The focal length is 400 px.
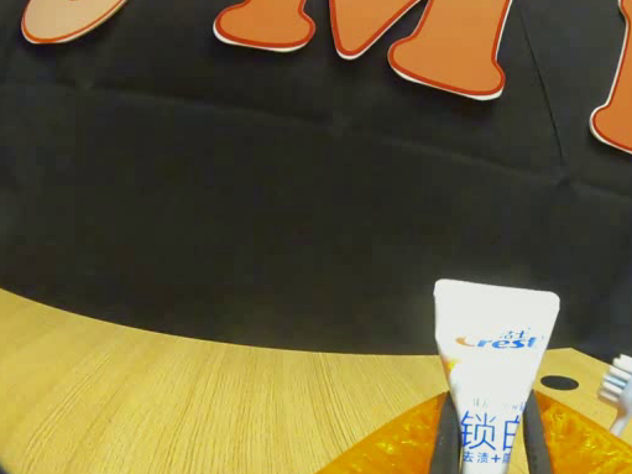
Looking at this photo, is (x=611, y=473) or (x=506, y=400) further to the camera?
(x=506, y=400)

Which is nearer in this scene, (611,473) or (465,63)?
(611,473)

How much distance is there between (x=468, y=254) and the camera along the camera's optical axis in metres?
0.53

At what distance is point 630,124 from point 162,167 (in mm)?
700

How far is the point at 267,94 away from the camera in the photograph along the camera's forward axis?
449mm

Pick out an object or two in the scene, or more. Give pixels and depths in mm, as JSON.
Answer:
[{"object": "white toothpaste", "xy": [491, 363], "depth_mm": 117}]

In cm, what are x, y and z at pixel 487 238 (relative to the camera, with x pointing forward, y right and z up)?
(51.9, 24.1, -0.3)

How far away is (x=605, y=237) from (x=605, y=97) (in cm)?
27.4

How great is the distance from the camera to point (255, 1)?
16.09 inches

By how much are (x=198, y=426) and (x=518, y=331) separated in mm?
352

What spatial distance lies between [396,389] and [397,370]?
5.3 centimetres

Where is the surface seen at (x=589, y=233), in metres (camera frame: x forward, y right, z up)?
(0.524, 0.434, 0.005)

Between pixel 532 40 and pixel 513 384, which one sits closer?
pixel 513 384

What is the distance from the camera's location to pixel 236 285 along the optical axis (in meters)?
0.52

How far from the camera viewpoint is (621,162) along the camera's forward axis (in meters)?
0.49

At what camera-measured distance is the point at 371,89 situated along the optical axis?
0.45 meters

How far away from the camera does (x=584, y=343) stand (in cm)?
61.5

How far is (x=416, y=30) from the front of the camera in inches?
16.67
